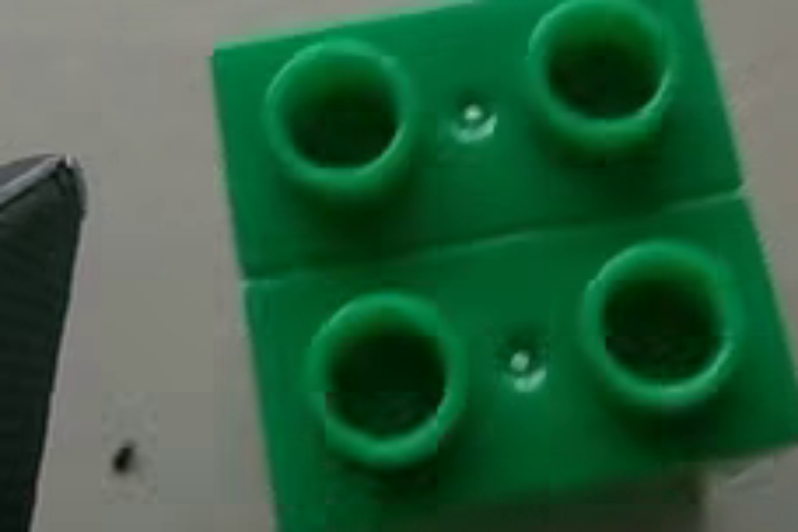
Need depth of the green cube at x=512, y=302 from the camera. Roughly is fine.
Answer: 9 centimeters
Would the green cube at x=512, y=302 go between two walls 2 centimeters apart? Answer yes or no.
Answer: no
